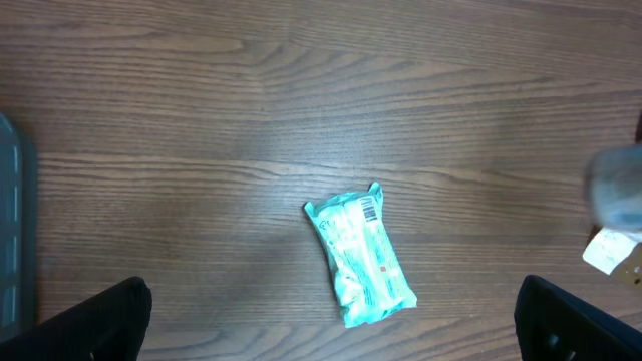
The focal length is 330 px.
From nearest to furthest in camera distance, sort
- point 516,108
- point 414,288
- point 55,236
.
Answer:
point 55,236, point 414,288, point 516,108

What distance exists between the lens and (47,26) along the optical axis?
0.296 metres

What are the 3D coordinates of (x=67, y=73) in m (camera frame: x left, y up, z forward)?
(0.234, 0.099, 0.297)

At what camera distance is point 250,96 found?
1.071 ft

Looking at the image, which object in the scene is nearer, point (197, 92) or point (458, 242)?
point (197, 92)

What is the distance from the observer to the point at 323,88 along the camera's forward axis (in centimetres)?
34.1

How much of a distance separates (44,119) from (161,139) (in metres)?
0.100

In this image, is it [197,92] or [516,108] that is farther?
[516,108]

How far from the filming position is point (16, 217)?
0.263 m

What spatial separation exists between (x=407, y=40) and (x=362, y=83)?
0.248 ft

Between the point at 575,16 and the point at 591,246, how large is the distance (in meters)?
0.289

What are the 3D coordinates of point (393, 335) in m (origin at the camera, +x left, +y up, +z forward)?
(-0.075, -0.161, 0.339)

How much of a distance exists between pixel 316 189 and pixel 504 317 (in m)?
0.258

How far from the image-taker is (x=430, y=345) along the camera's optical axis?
0.346m

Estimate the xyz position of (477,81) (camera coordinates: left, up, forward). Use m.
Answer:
(-0.181, 0.116, 0.377)

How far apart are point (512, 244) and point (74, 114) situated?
471mm

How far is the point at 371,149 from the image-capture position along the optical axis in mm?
347

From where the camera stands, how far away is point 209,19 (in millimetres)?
324

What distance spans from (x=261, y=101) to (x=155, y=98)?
0.326 feet

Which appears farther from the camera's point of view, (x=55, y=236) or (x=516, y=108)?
(x=516, y=108)

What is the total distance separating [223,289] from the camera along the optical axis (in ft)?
1.018

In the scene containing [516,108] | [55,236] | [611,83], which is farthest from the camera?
[611,83]

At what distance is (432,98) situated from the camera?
36.5 cm
